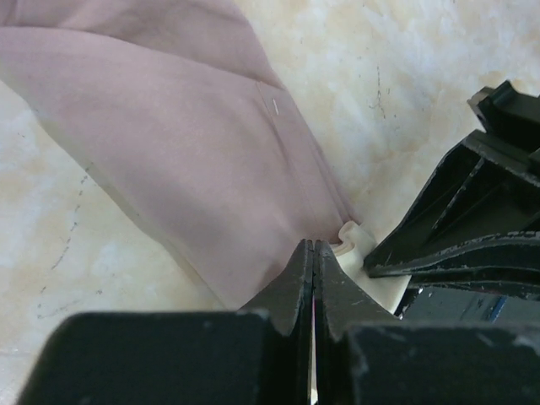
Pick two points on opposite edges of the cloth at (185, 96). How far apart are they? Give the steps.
Physical span: about 10.0 cm
Edge pixels: (102, 173), (254, 34)
Apparent span = sqrt((254 - 102)^2 + (173 - 34)^2) = 206 px
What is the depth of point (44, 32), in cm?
14.4
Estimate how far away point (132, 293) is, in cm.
15.7
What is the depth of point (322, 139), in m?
0.20
